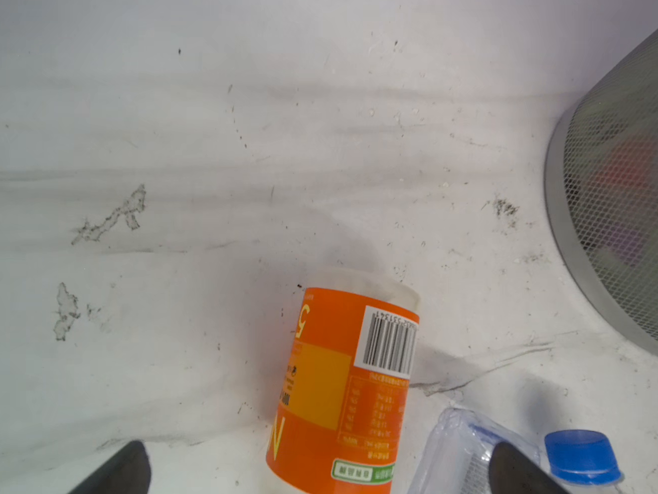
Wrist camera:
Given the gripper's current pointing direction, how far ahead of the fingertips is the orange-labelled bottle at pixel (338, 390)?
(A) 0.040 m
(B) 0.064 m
(A)
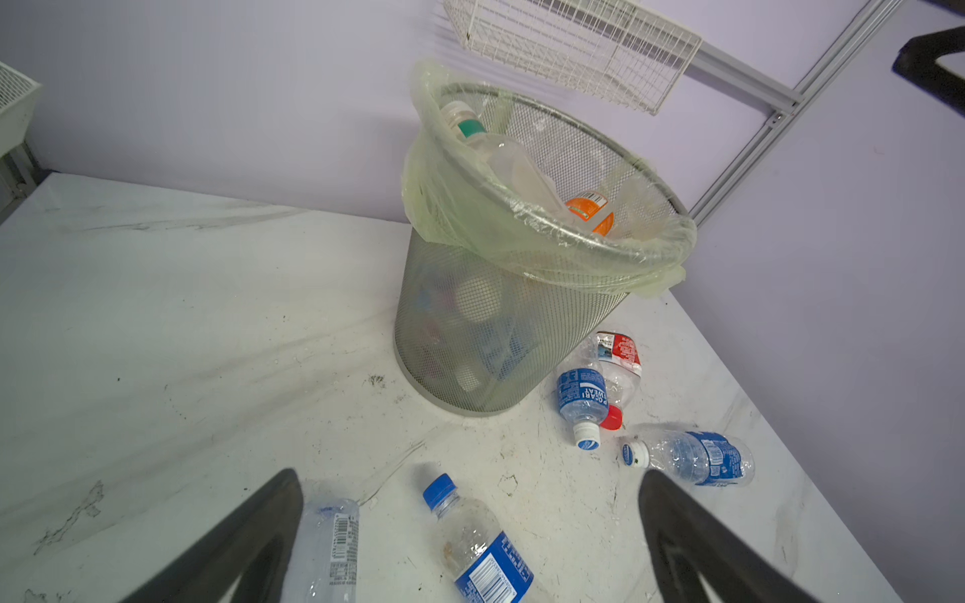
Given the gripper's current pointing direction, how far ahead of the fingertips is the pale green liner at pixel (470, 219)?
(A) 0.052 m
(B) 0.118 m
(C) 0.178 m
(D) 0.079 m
(C)
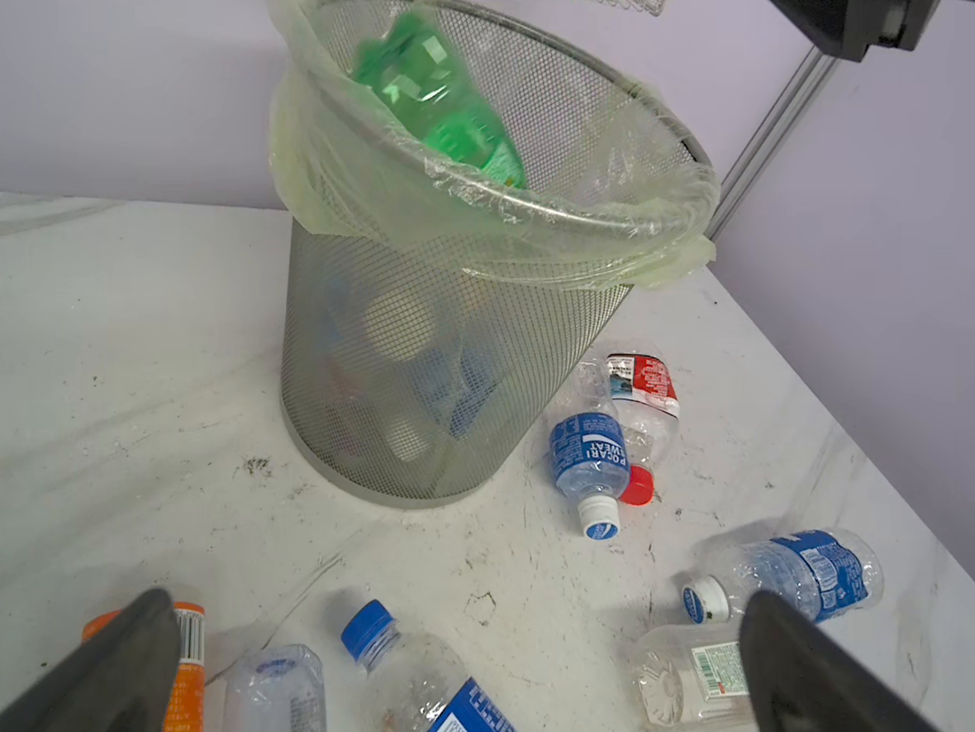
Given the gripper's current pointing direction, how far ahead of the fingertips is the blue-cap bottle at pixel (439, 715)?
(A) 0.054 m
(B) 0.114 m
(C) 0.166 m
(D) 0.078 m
(B)
